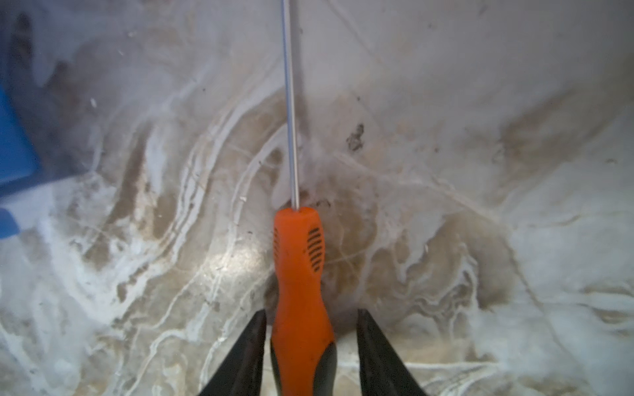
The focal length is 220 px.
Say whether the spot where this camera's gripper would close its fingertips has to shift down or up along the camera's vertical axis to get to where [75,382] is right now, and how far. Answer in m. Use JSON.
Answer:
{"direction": "down", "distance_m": 0.040}

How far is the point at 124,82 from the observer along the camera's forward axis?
78mm

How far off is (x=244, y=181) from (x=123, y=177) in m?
0.05

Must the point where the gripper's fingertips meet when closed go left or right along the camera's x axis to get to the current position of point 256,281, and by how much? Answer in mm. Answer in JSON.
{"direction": "left", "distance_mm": 23}

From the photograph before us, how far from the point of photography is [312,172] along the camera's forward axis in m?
0.08

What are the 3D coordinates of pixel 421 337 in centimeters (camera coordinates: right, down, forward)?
(4.8, 5.9, 9.8)

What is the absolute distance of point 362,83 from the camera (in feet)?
0.24

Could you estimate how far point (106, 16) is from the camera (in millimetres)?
73

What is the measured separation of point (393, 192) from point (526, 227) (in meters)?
0.05

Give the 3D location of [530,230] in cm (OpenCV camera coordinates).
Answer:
(8.2, 1.2, 8.4)

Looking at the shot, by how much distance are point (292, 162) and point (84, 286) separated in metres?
0.11

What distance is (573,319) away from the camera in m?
0.09

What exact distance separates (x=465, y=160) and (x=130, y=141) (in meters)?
0.12

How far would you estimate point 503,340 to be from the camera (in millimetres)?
96

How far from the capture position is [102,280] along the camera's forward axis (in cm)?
9.9

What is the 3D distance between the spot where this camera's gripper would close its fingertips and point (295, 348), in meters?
0.02

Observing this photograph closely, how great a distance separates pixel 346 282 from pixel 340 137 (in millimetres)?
55

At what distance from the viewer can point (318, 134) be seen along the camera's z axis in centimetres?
7.9

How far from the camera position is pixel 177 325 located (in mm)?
102

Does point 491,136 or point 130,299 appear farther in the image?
point 130,299

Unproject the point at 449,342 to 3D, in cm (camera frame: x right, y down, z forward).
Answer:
(6.0, 6.0, 9.7)

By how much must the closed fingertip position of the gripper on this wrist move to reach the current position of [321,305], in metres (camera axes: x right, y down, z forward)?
(0.004, -0.013, -0.015)

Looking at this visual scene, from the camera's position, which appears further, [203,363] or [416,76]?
[203,363]

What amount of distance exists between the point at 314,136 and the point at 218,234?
0.05m

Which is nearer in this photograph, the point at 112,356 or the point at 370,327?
the point at 370,327
